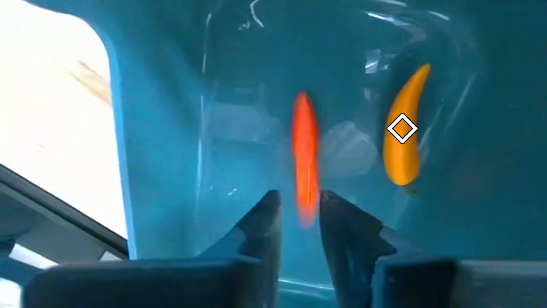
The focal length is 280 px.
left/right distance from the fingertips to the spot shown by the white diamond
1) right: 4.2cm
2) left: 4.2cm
1) right: 4.2cm
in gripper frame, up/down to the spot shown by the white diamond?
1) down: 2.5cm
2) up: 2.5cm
2) up: 2.5cm
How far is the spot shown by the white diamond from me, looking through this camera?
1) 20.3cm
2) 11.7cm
2) 11.7cm
